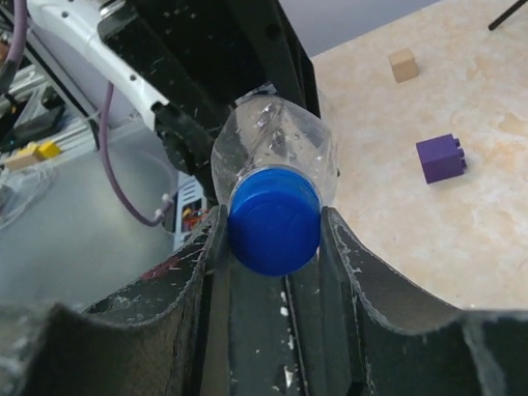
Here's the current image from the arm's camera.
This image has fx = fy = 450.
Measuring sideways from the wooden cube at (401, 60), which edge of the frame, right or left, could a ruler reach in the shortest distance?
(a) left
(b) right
(b) right
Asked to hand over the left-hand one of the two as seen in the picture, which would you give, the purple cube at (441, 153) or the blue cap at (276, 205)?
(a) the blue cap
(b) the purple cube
(a) the blue cap
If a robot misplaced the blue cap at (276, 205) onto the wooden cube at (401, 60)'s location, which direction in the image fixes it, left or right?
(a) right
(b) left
(b) left
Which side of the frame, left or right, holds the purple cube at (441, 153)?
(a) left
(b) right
(b) right
